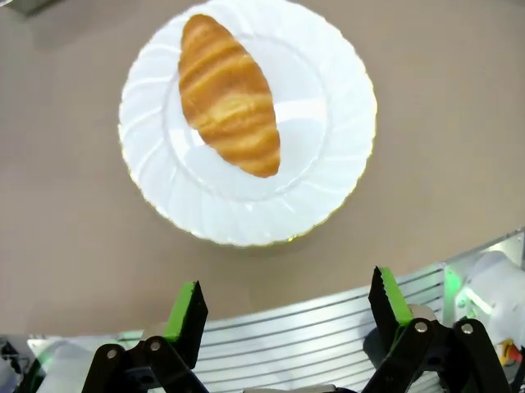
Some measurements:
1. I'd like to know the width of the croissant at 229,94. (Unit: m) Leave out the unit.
0.069
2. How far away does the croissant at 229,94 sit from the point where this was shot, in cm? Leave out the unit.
20.4
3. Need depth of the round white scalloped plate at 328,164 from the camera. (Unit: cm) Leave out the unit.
25.5
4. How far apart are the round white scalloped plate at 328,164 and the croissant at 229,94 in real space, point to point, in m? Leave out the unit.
0.106
